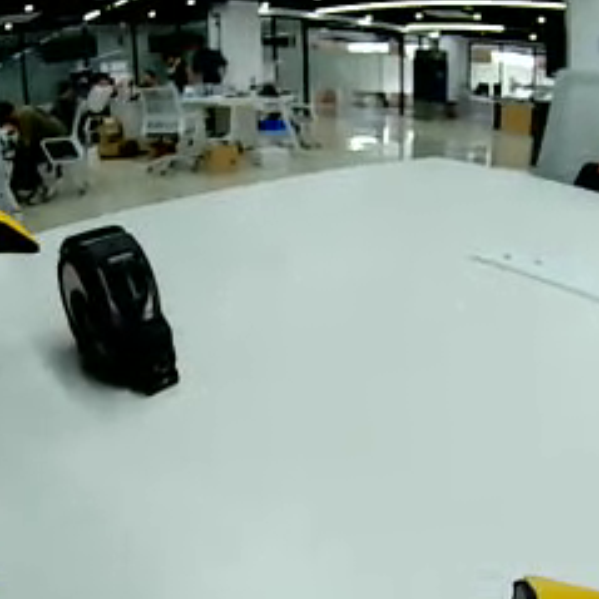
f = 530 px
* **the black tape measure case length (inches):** 3.9
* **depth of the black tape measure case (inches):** 11.9
